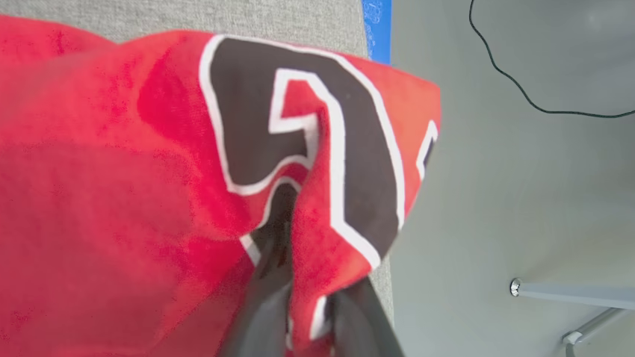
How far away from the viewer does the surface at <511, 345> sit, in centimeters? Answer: 90.8 cm
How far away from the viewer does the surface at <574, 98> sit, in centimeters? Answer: 102.7 cm
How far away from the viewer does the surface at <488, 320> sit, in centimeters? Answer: 86.4 cm
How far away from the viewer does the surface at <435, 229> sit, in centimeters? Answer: 79.7 cm
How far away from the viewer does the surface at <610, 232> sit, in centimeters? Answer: 108.2 cm
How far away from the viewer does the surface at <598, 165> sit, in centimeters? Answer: 106.7 cm
